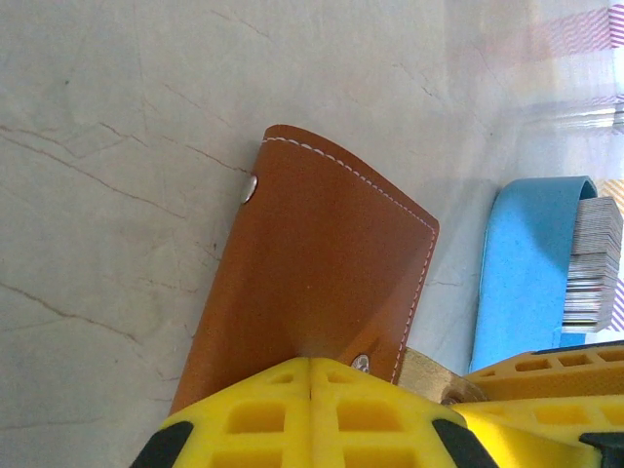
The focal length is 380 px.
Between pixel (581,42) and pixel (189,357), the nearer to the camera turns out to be pixel (189,357).
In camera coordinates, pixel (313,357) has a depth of 0.097 m.
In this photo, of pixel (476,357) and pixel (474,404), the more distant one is pixel (476,357).
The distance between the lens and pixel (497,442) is 0.087 m.
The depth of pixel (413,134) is 0.153 m.
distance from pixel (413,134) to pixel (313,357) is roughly 0.100 m
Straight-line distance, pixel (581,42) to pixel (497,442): 0.459 m.
